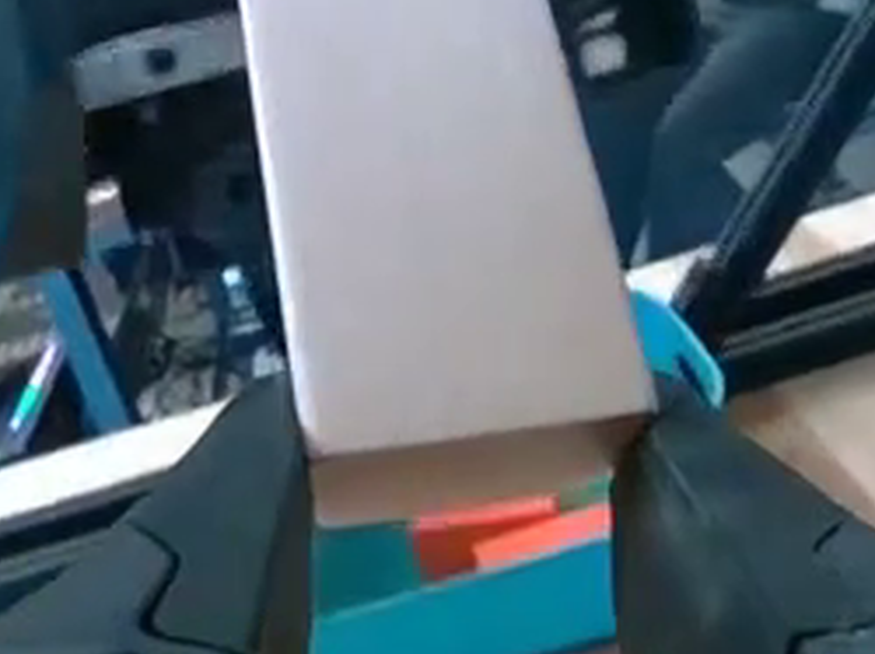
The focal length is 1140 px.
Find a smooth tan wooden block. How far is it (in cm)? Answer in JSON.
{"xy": [456, 306], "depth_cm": 9.6}
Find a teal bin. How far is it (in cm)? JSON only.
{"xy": [411, 638], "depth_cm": 39.9}
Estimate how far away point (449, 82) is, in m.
0.11
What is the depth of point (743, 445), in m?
0.09
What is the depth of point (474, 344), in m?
0.09
